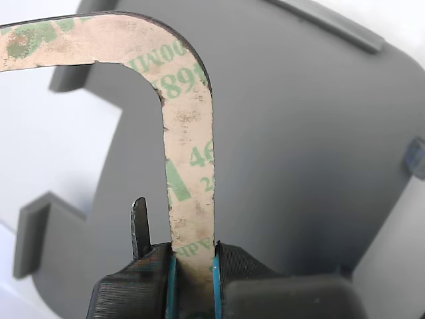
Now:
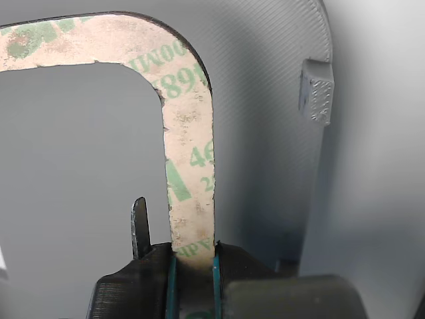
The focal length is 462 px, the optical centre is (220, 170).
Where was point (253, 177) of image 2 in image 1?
[351, 199]
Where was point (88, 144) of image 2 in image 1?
[241, 133]
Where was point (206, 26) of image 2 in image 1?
[366, 90]
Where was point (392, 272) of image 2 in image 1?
[390, 306]
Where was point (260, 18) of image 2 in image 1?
[401, 100]
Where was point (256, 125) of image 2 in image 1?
[369, 166]
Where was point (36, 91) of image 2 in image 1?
[217, 76]
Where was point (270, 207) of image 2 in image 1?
[353, 223]
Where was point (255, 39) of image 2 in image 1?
[392, 112]
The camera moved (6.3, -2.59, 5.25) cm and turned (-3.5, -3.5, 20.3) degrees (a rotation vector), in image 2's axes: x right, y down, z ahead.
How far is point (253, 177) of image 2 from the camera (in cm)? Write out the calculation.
Match in image 1: (351, 199)
Lens distortion: too large to triangulate
Depth ≈ 15.5 cm
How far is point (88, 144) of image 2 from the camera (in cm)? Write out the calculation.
Match in image 1: (241, 133)
Lens distortion: too large to triangulate
Depth ≈ 16.4 cm
